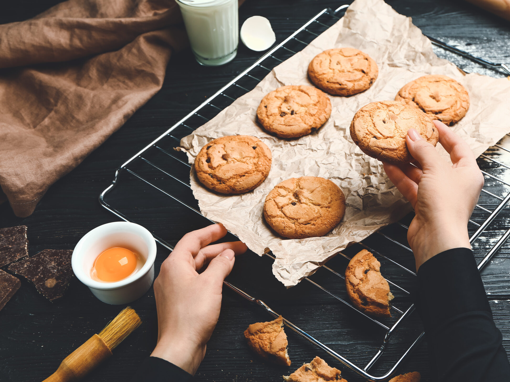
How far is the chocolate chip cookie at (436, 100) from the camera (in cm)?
90.6
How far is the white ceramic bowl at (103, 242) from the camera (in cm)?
79.5
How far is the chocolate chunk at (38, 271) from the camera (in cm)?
82.6
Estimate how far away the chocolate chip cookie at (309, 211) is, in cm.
83.5
